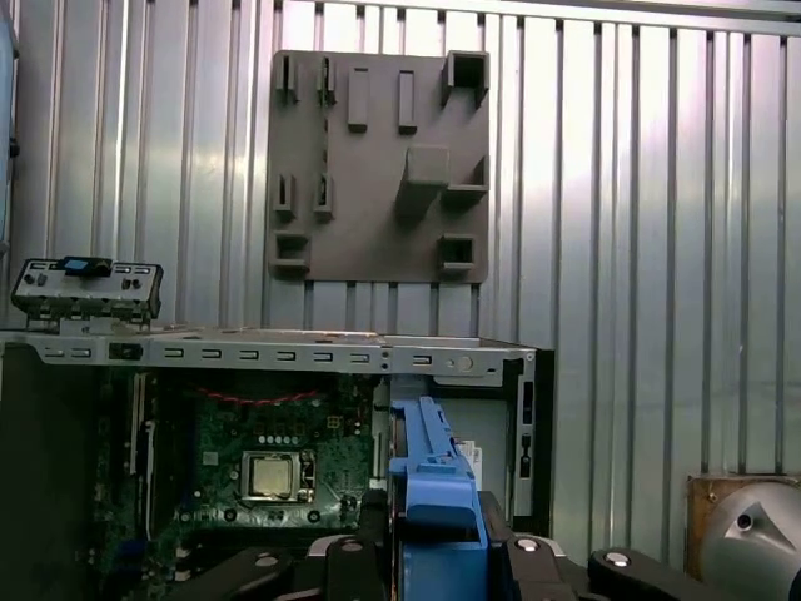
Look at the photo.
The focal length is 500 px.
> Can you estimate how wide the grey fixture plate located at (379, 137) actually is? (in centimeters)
20.2 cm
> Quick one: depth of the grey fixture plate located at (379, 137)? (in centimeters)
46.6 cm
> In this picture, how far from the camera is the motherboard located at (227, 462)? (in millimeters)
441 mm
